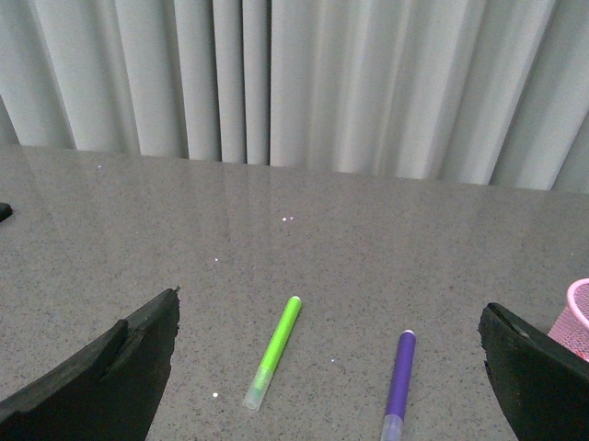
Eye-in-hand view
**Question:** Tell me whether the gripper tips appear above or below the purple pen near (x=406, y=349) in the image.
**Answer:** In the image, the gripper tips are above the purple pen near (x=406, y=349).

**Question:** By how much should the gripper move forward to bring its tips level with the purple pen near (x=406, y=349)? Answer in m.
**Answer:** Still 0.173 meters.

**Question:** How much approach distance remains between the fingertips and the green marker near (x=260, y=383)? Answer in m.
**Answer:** About 0.135 meters.

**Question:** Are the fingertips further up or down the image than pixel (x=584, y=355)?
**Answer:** In the image, the fingertips appear further up.

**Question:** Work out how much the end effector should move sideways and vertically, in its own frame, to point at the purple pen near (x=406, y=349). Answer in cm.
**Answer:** To center the purple pen near (x=406, y=349) on the tool axis, the gripper moves 10.2 centimeters right and 21.6 centimeters down.

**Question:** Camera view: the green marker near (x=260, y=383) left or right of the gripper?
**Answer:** From what I can see, left.

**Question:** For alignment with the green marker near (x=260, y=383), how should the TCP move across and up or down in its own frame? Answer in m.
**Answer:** It's 0.038 meters left and 0.216 meters down in the gripper's frame.

